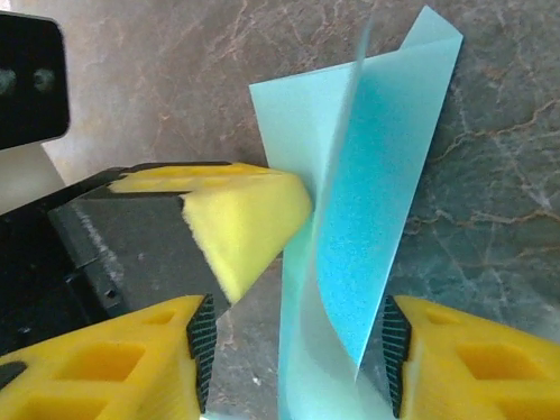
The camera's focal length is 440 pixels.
1. Compute the displacement from the fingertips to the paper near (350, 127) in the end-effector frame. I need it in meters.
right 0.015, then up 0.023, then forward 0.049
